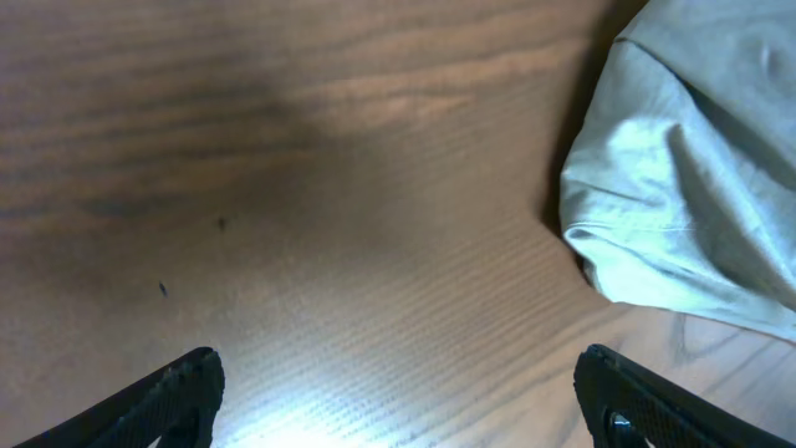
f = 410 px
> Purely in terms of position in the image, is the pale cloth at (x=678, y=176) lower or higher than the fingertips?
higher
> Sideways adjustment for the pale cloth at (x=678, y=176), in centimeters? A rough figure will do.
17 cm right
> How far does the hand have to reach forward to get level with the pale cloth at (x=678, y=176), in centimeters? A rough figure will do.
16 cm
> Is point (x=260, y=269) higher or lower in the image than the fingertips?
higher
